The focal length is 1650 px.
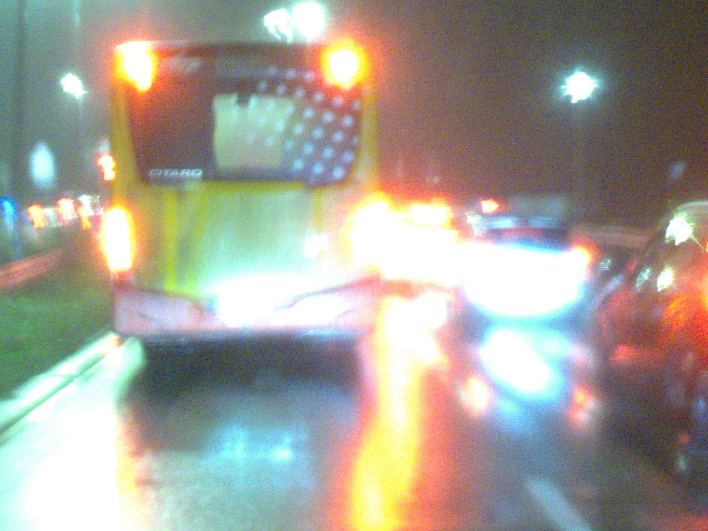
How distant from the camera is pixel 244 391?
1487cm

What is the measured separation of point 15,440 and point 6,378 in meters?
4.29

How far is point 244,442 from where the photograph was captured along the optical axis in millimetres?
15017

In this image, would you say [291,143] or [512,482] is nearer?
[512,482]

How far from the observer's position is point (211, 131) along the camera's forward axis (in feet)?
49.1

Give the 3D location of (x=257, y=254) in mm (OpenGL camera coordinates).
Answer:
(-875, 99, -15017)

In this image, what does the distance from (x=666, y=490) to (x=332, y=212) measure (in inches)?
252

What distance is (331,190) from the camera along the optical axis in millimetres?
15039

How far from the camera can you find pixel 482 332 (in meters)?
21.6

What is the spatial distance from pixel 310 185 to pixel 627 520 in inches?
287

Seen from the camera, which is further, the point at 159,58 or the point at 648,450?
the point at 159,58

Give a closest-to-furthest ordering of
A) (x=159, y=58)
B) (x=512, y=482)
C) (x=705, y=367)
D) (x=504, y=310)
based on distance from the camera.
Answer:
(x=512, y=482) → (x=705, y=367) → (x=159, y=58) → (x=504, y=310)

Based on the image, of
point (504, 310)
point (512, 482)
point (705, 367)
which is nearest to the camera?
point (512, 482)

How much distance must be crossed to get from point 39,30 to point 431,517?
19586 millimetres

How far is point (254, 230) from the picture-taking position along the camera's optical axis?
15.0m

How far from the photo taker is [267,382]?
49.3 feet

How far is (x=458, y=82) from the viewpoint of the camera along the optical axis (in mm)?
69071

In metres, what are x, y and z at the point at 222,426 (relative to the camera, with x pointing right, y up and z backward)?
(-1.19, -1.45, -15.02)

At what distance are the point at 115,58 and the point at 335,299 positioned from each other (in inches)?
117

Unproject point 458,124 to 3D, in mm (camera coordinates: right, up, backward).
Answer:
(4377, 5888, -69208)

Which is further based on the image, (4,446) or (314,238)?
(314,238)

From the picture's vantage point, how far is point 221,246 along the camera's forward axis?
590 inches

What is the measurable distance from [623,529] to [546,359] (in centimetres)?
1345
